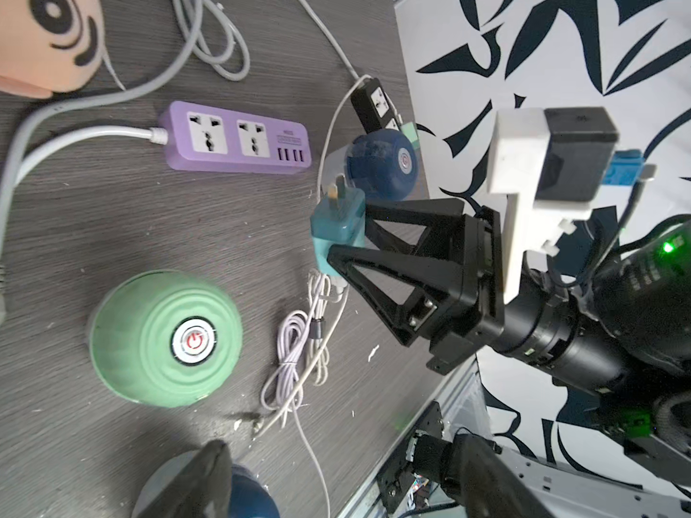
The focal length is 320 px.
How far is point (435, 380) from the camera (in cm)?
64.3
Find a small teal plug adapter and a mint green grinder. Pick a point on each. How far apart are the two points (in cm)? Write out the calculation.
Small teal plug adapter: pixel (337, 218), depth: about 19.6 cm
Mint green grinder: pixel (165, 330), depth: about 19.1 cm
Difference across the image: about 12.1 cm
Depth difference = 19.6 - 19.1 = 0.5 cm
Distance = sqrt(difference across the image^2 + depth difference^2) = sqrt(12.1^2 + 0.5^2) = 12.1 cm
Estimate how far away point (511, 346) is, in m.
0.20
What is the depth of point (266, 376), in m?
0.37
